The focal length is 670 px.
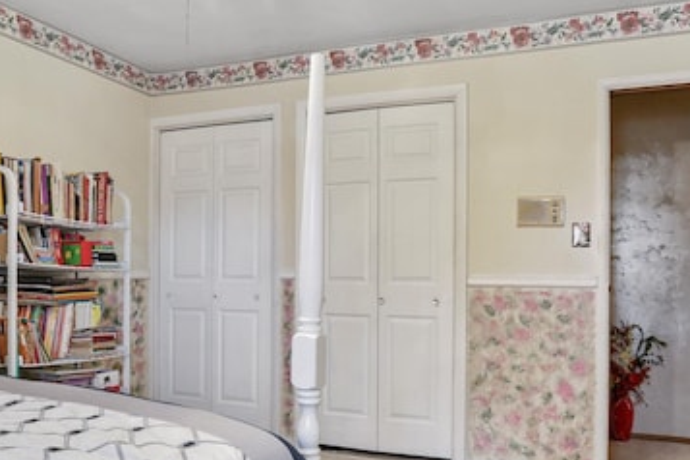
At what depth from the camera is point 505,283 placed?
350cm

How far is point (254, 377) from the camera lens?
400 centimetres

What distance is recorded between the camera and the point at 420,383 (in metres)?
3.65

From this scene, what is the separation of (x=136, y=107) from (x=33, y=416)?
3.26m

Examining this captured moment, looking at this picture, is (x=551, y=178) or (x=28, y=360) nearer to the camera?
(x=28, y=360)

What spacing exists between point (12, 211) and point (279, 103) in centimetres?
175

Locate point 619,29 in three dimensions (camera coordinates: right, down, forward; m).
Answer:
(1.34, -0.96, 3.42)

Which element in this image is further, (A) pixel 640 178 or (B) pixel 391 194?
(A) pixel 640 178

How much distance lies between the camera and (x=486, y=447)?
136 inches

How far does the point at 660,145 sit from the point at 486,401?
7.28 feet

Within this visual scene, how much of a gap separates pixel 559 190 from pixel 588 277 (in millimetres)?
461

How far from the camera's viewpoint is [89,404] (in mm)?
1445

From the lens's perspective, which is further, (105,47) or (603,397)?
(105,47)

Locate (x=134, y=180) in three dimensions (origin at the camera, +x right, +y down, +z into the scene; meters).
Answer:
(-1.31, -0.29, 4.20)

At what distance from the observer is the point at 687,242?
441 centimetres

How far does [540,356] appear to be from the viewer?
3404mm

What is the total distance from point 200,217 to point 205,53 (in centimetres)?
97

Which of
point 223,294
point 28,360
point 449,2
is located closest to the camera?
point 28,360

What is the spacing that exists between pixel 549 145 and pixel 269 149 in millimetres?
1615

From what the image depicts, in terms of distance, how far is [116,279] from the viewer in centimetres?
396

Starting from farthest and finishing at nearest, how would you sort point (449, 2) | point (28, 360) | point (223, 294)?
point (223, 294)
point (449, 2)
point (28, 360)

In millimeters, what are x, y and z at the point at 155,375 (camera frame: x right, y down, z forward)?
(-1220, 944, 4231)

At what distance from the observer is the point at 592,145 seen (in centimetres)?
341
